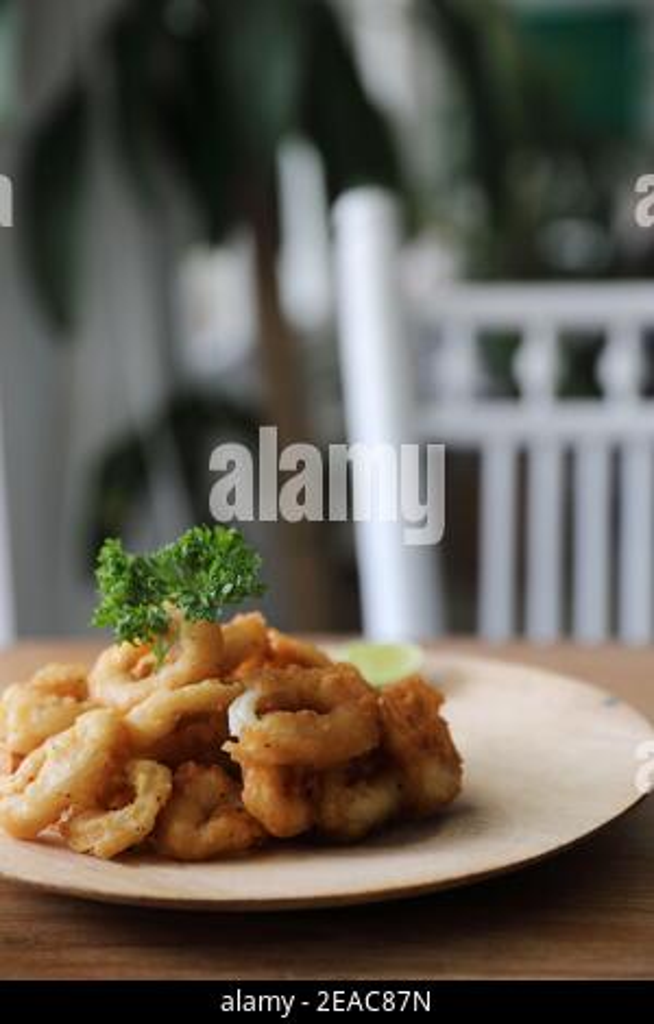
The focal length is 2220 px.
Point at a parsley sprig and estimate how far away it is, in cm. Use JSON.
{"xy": [175, 582], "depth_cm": 79.5}
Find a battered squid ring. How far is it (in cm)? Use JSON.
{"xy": [308, 717], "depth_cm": 76.3}
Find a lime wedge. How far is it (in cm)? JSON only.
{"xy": [384, 661], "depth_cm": 97.6}
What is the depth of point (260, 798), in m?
0.757
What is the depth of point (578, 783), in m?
0.806
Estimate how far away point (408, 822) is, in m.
0.784
